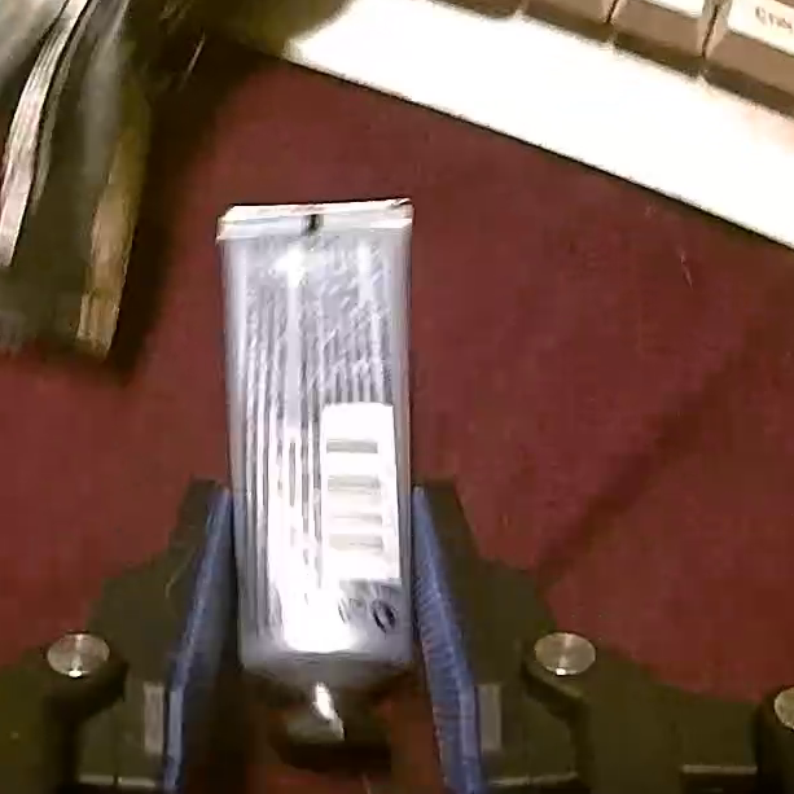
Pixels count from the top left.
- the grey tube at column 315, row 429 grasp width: 0.026 metres.
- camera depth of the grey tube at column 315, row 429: 0.117 metres.
